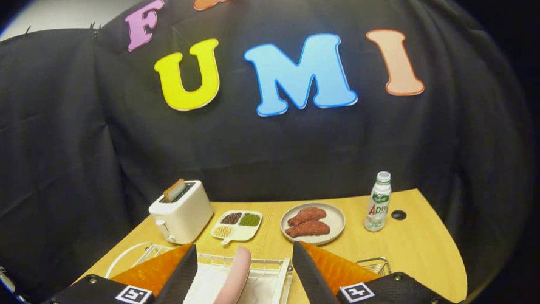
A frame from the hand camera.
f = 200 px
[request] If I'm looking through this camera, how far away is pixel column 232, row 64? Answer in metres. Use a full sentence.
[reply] The distance between the lens and pixel column 232, row 64 is 0.661 metres.
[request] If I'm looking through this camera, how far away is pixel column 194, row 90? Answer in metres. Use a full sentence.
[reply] The distance between the lens and pixel column 194, row 90 is 0.704 metres.
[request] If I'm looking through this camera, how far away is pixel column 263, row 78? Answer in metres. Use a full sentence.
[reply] The distance between the lens and pixel column 263, row 78 is 0.664 metres.
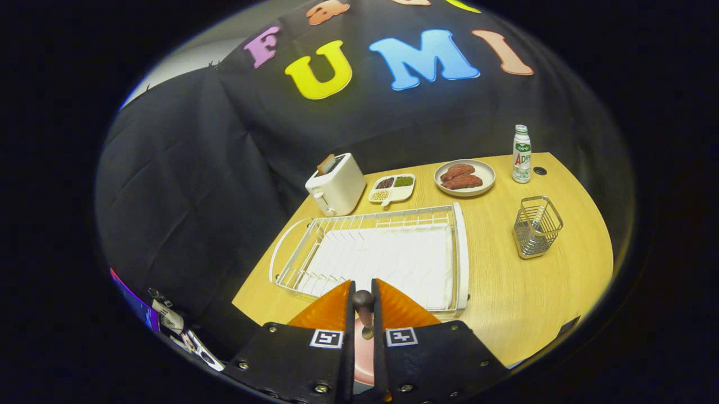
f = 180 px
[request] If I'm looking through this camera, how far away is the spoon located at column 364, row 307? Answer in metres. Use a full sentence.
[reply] The distance between the lens and the spoon located at column 364, row 307 is 0.102 metres.
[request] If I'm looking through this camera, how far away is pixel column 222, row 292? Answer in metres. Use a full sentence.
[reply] The distance between the lens and pixel column 222, row 292 is 0.648 metres.
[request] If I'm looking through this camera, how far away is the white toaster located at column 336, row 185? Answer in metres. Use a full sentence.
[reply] The distance between the lens and the white toaster located at column 336, row 185 is 0.557 metres.
